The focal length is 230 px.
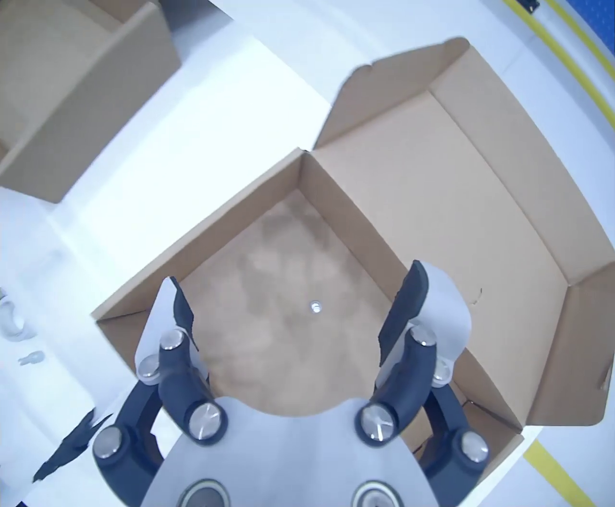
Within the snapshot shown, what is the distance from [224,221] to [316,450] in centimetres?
16.4

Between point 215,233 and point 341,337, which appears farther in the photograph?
point 341,337

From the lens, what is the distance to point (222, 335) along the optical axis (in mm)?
237

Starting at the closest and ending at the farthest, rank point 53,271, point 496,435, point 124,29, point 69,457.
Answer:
point 69,457 → point 124,29 → point 496,435 → point 53,271

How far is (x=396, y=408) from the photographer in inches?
2.44

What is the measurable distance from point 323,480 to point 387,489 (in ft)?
0.045

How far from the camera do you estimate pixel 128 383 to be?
0.235 meters

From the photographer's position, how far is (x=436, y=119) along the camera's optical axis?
9.60 inches

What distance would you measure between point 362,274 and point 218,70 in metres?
0.285

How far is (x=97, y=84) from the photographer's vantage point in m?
0.187

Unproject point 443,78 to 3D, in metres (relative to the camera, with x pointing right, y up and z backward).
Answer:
(0.155, 0.194, -0.239)

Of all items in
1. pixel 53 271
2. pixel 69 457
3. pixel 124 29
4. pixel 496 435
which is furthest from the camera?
pixel 53 271

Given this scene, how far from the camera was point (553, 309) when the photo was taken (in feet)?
0.834

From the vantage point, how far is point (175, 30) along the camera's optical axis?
0.829ft

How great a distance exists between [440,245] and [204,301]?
23.5 centimetres

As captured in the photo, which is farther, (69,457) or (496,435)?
(496,435)

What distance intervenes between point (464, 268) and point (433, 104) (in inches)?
7.22

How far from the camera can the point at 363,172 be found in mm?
197

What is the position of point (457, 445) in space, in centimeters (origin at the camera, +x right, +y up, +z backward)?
(4.4, -5.3, -6.4)

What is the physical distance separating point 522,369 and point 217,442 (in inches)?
11.45

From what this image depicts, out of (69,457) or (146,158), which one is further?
(146,158)

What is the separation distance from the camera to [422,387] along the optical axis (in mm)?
66

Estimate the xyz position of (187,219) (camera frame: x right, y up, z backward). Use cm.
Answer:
(-12.3, 3.8, -24.9)
